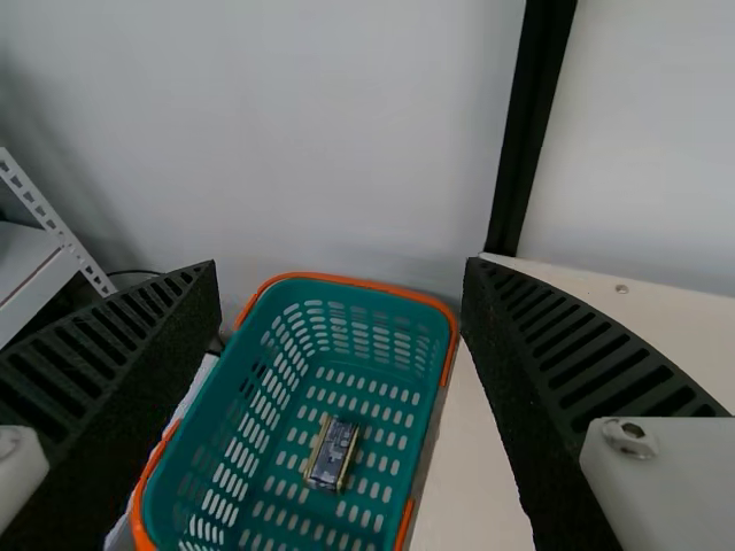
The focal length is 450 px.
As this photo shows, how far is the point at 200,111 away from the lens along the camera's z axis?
627 mm

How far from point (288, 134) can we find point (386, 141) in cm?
13.9

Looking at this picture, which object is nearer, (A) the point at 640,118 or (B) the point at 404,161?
(A) the point at 640,118

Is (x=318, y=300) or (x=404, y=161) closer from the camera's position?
(x=404, y=161)

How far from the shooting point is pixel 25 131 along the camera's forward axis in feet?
2.624

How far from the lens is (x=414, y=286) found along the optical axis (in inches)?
29.97

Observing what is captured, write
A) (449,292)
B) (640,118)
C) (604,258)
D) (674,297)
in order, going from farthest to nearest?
(449,292), (604,258), (674,297), (640,118)

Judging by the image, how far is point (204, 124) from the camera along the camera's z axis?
64.3 centimetres

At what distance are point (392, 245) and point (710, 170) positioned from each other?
1.323 feet

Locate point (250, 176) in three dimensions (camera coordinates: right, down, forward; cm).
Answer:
(-17.9, -14.1, 68.8)

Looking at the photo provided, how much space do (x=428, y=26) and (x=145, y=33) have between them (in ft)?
1.206

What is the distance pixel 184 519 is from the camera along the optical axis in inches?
19.80

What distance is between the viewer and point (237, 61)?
0.546 metres

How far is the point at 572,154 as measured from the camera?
496 millimetres

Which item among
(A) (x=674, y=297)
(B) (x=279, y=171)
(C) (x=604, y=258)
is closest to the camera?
(A) (x=674, y=297)

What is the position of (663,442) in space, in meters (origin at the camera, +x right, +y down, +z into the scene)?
(0.044, 0.026, 0.066)

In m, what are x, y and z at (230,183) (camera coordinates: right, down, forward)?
(-0.220, -0.136, 0.716)

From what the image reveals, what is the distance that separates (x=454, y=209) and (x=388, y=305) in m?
0.163

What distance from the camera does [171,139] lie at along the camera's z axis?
2.261 ft

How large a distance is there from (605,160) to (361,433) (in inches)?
19.55

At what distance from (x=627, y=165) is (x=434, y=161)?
21.4cm

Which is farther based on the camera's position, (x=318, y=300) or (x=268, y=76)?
(x=318, y=300)

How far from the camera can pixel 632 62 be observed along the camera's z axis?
0.412m
